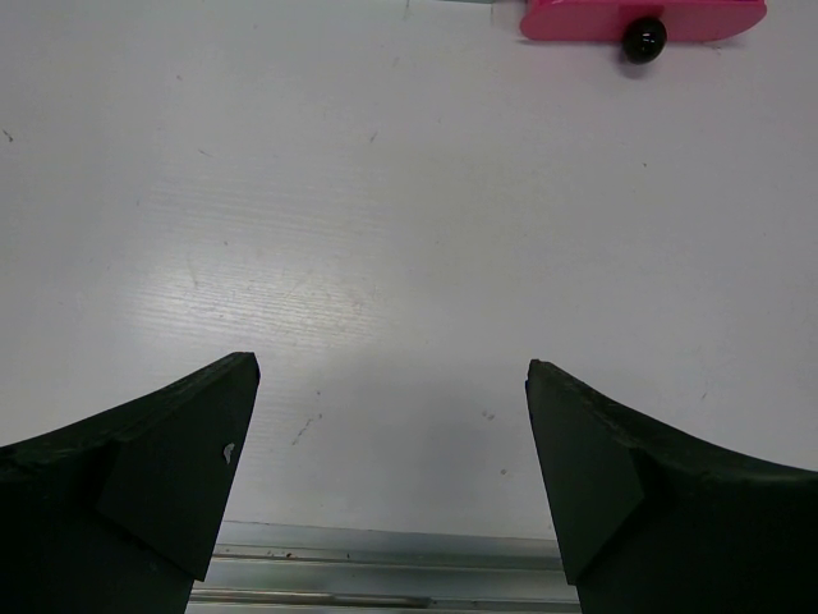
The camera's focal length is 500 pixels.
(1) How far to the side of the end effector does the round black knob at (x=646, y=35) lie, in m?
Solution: Right by 0.170 meters.
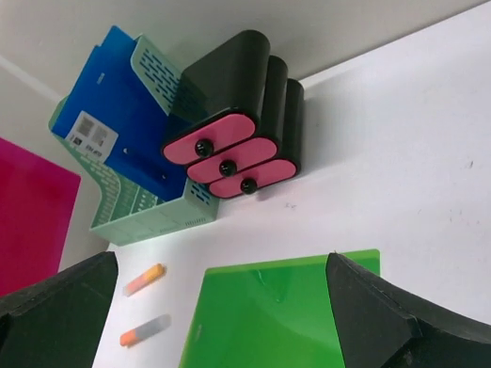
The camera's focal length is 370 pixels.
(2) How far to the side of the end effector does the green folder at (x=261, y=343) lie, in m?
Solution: Right by 0.045 meters.
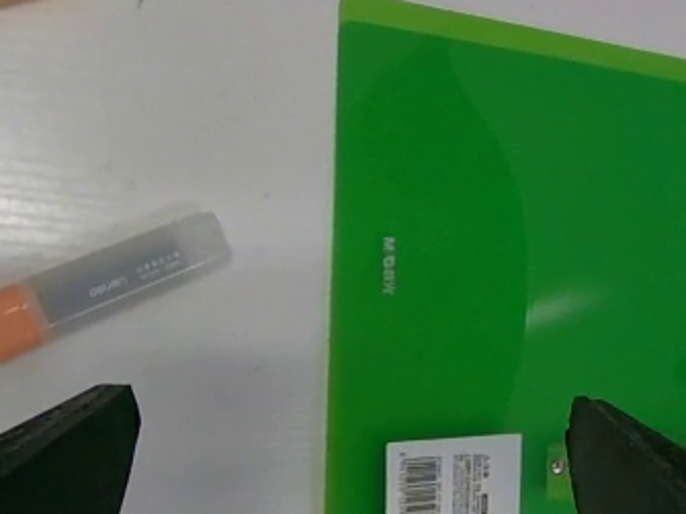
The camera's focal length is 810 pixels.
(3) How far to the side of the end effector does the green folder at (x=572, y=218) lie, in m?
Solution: Right by 0.100 meters.
